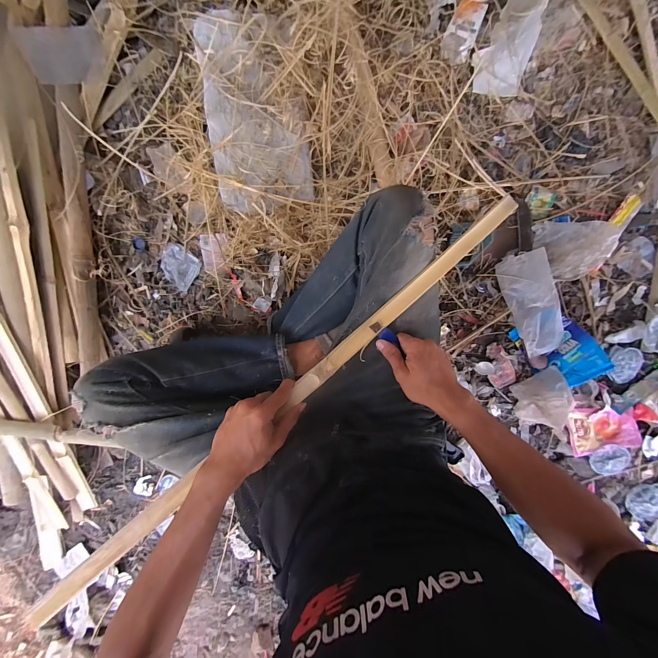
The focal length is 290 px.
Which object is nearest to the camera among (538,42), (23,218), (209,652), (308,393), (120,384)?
(308,393)

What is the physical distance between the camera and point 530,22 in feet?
1.99

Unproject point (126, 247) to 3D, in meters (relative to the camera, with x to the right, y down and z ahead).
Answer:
(-0.486, -0.194, 0.691)

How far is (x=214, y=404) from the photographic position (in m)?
0.55

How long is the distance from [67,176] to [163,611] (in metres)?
0.77

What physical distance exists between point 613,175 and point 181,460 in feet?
3.62

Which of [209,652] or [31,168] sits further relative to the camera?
[209,652]

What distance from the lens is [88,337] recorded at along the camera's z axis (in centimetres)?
63.3

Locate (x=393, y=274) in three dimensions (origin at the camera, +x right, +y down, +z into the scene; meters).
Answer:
(0.103, -0.087, 0.456)

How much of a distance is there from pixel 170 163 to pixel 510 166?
78.0 cm

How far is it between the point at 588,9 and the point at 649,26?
14.7 centimetres

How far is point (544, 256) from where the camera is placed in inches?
26.18

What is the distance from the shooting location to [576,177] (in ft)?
2.23

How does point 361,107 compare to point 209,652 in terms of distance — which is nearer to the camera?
point 361,107

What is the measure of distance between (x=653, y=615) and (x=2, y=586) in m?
1.26

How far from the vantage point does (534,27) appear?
607 millimetres

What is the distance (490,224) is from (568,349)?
1.379ft

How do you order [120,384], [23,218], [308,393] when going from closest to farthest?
[308,393], [120,384], [23,218]

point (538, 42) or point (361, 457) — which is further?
point (538, 42)

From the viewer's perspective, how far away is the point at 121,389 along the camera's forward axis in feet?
1.63

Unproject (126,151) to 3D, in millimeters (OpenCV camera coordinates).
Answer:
(-457, -401, 651)

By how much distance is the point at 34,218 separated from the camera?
1.874 ft

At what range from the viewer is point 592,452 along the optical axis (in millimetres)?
734
